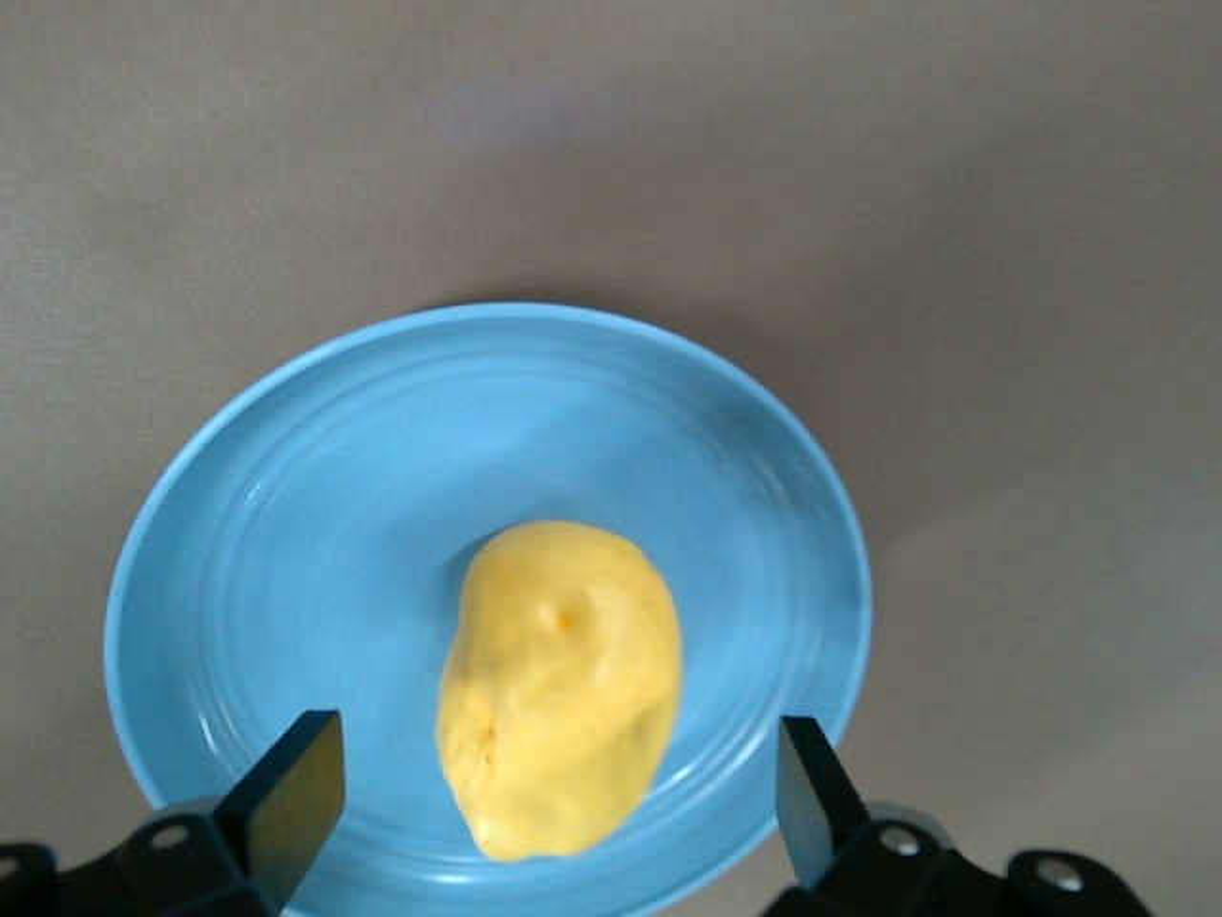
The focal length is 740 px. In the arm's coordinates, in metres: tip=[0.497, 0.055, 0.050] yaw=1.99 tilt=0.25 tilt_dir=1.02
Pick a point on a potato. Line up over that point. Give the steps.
Potato: pixel (558, 690)
Where the gripper would land: (562, 695)
Gap right in the image ≈ -0.001 m
Gap up in the image ≈ 0.000 m
Image right, in the arm's axes = (cos(yaw), sin(yaw)) = (cos(1.99), sin(1.99)) = (-0.407, 0.913)
Image up, in the arm's axes = (-sin(yaw), cos(yaw)) = (-0.913, -0.407)
Move = gap right · image right + gap up · image up = -0.001 · (-0.407, 0.913) + 0.000 · (-0.913, -0.407) = (0.000, -0.001) m
Goal = tip + move = (0.497, 0.055) + (0.000, -0.001) = (0.497, 0.054) m
Length of the move = √(0.000² + (-0.001)²) = 0.001 m
Already lined up (within 0.02 m)? 0.001 < 0.02, so yes
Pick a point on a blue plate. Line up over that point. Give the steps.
Blue plate: pixel (289, 554)
Where the gripper would land: (562, 695)
Gap right in the image ≈ -0.069 m
Gap up in the image ≈ 0.024 m
Image right, in the arm's axes = (cos(yaw), sin(yaw)) = (cos(1.99), sin(1.99)) = (-0.407, 0.913)
Image up, in the arm's axes = (-sin(yaw), cos(yaw)) = (-0.913, -0.407)
Move = gap right · image right + gap up · image up = -0.069 · (-0.407, 0.913) + 0.024 · (-0.913, -0.407) = (0.006, -0.073) m
Goal = tip + move = (0.497, 0.055) + (0.006, -0.073) = (0.503, -0.018) m
Length of the move = √(0.006² + (-0.073)²) = 0.073 m
Already lined up (within 0.02 m)? 0.073 ≥ 0.02, so no
